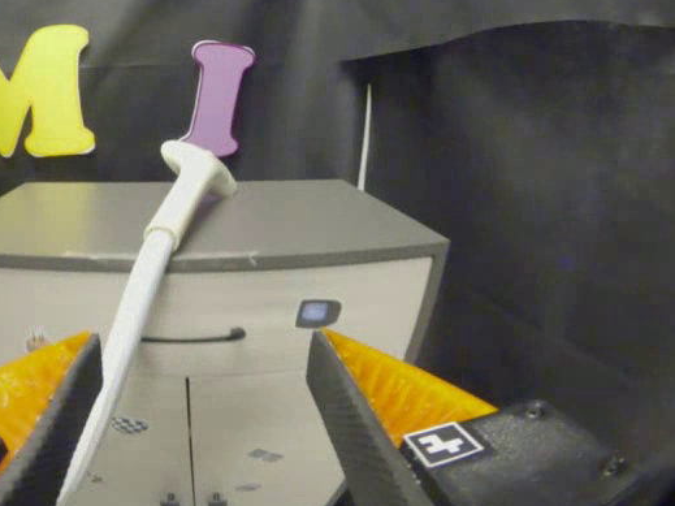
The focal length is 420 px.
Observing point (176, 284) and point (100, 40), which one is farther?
point (100, 40)

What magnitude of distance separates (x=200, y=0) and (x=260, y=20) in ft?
0.487

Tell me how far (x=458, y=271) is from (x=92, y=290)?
57.2 cm

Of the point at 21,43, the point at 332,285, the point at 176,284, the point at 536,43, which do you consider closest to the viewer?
the point at 176,284

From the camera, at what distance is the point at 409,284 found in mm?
430

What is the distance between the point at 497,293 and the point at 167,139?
2.411 ft

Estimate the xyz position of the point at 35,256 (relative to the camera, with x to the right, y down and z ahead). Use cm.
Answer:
(-25.1, 1.5, 29.0)

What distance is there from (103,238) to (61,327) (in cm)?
11.0

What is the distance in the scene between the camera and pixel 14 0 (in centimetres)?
51.1

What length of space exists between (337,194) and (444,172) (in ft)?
0.772

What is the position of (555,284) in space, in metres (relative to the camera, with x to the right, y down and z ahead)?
(0.312, 0.066, 0.528)

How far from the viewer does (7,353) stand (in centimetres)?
32.3

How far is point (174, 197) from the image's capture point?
0.362 metres

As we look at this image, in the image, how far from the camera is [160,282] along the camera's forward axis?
1.097ft

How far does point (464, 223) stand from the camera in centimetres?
67.9

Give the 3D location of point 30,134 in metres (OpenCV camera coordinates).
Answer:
(-0.615, -0.259, 0.649)

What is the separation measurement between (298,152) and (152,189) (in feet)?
1.571

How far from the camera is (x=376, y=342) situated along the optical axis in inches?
17.83

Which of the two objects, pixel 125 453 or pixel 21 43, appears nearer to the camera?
pixel 125 453

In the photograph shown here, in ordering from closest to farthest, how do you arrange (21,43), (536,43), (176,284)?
(176,284)
(536,43)
(21,43)

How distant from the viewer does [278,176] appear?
0.979 m

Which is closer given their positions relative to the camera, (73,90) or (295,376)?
(295,376)

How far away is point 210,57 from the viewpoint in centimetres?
78.0
